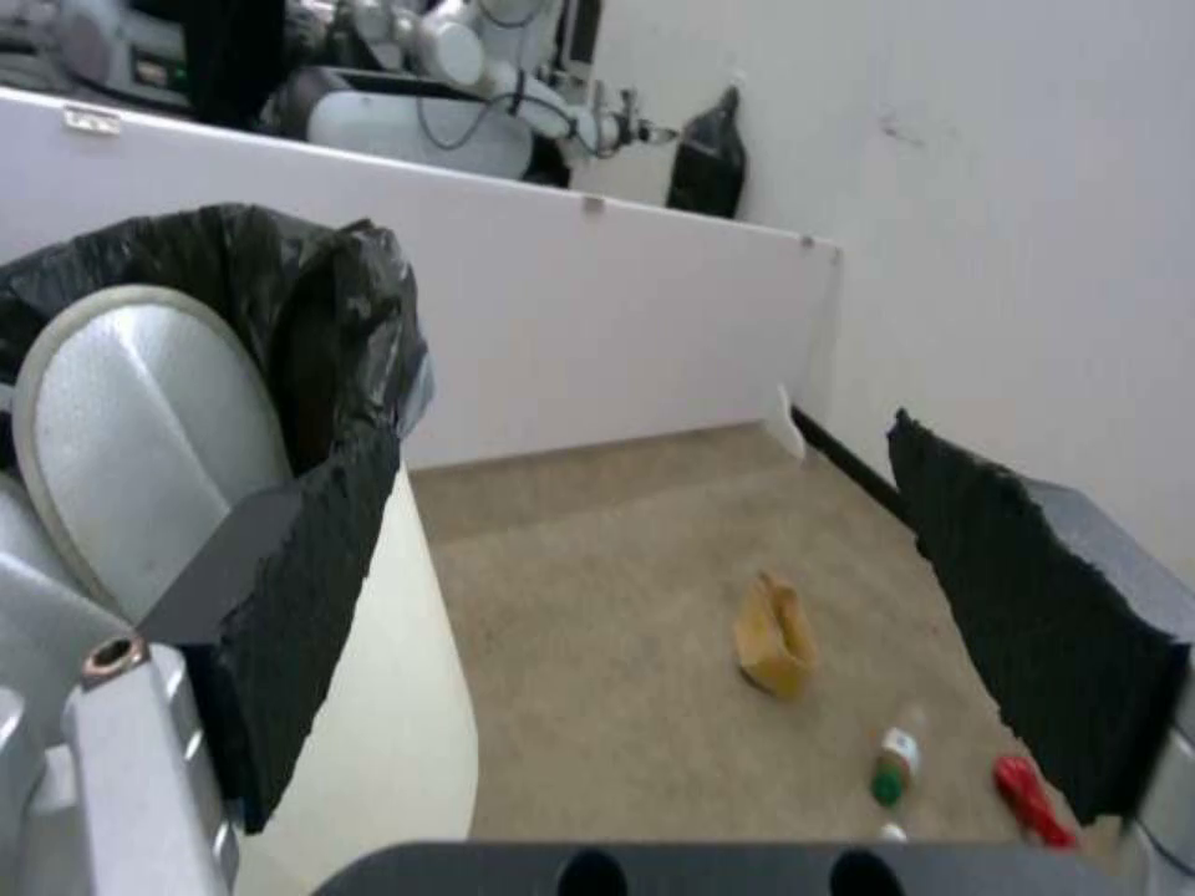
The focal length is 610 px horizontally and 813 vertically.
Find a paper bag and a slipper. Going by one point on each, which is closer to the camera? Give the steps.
Paper bag: pixel (776, 635), depth ≈ 96.5 cm
Slipper: pixel (137, 424), depth ≈ 28.0 cm
Depths: 28.0 < 96.5
Closer: slipper
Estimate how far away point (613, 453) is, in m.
1.367
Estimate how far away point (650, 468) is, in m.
1.374
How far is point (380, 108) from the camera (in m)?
1.249
